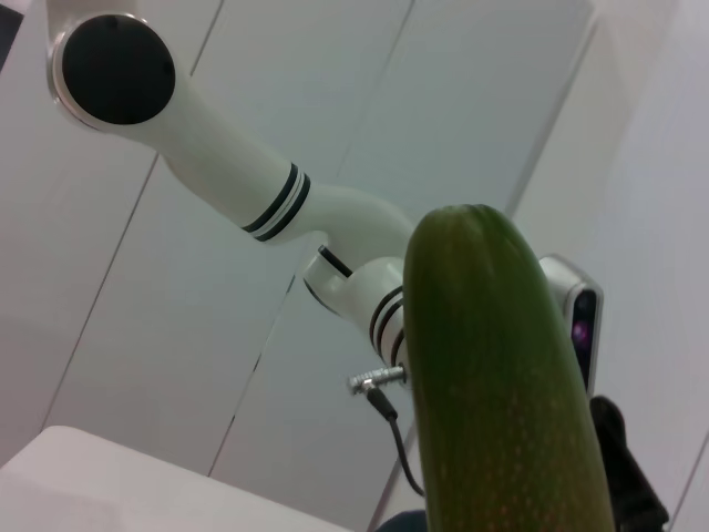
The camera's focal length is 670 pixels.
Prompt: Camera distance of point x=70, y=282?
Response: 4.6 ft

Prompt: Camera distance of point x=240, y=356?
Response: 4.7 ft

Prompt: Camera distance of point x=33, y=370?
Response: 4.6 ft

